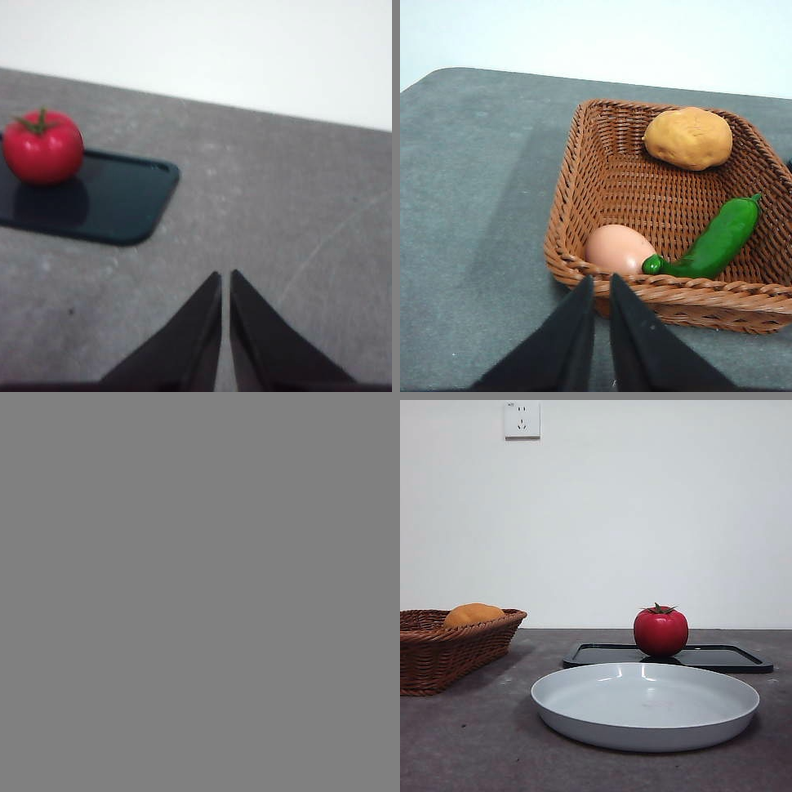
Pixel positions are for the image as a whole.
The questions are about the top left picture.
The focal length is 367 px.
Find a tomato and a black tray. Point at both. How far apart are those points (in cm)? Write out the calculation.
Tomato: pixel (43, 148), depth: about 36.2 cm
Black tray: pixel (119, 204), depth: about 38.5 cm
Offset in the image plane: about 8.7 cm
Depth offset = 38.5 - 36.2 = 2.3 cm
Total distance = sqrt(offset in the image plane^2 + depth offset^2) = sqrt(8.7^2 + 2.3^2) = 9.0 cm
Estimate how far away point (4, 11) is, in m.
0.679
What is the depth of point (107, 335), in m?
0.259
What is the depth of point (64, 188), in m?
0.398
